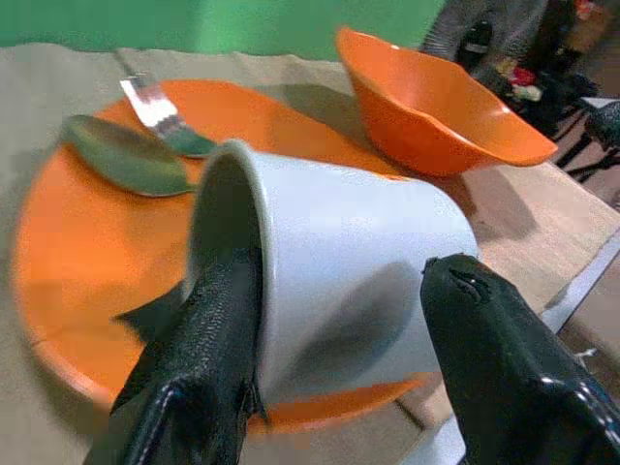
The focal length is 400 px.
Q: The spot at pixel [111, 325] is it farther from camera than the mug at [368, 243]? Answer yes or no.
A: Yes
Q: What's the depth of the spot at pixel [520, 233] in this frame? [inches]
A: ~12.8 in
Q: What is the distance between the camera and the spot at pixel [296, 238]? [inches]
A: ~3.6 in
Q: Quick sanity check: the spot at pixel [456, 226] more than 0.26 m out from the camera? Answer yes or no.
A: No
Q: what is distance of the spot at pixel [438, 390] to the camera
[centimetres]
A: ~18.8 cm
